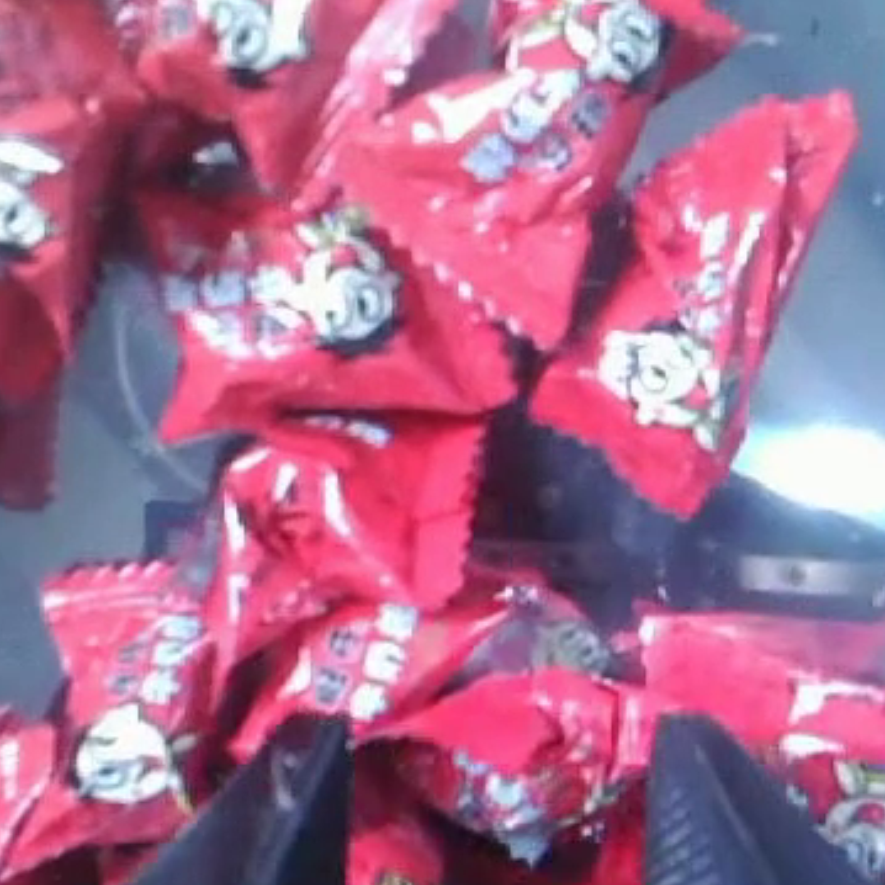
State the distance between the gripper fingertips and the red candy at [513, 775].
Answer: 0.009 m
